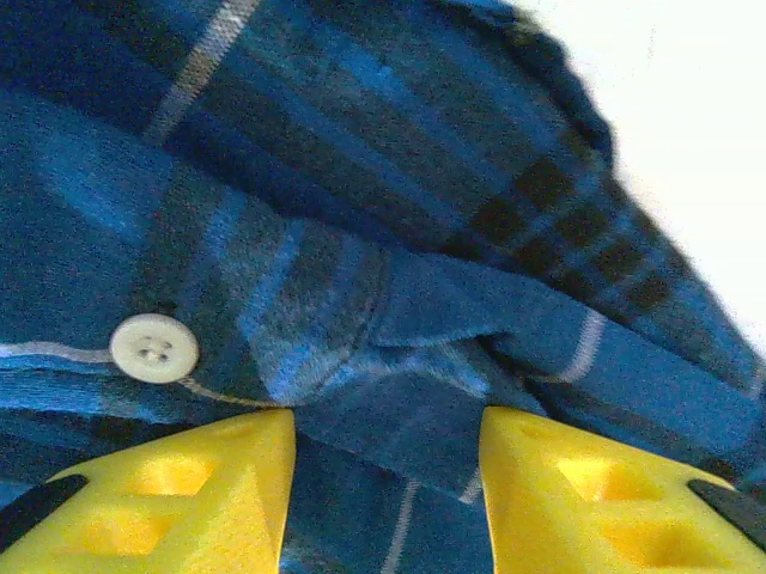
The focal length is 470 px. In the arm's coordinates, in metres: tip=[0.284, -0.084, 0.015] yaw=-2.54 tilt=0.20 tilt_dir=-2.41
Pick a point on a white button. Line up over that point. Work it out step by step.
White button: pixel (154, 348)
Where the gripper would land: (386, 430)
Error right in the picture: about -0.037 m
Error up in the picture: about 0.029 m
Picture right, in the arm's axes = (cos(yaw), sin(yaw)) = (cos(-2.54), sin(-2.54)) = (-0.824, -0.566)
Picture up, in the arm's axes = (-sin(yaw), cos(yaw)) = (0.566, -0.824)
Move = error right * picture right + error up * picture up = -0.037 * (-0.824, -0.566) + 0.029 * (0.566, -0.824) = (0.047, -0.003) m
Goal = tip + move = (0.284, -0.084) + (0.047, -0.003) = (0.331, -0.087) m
Length of the move = sqrt(0.047^2 + (-0.003)^2) = 0.047 m
Lined up to begin with (within 0.02 m)? 0.047 >= 0.02, so no
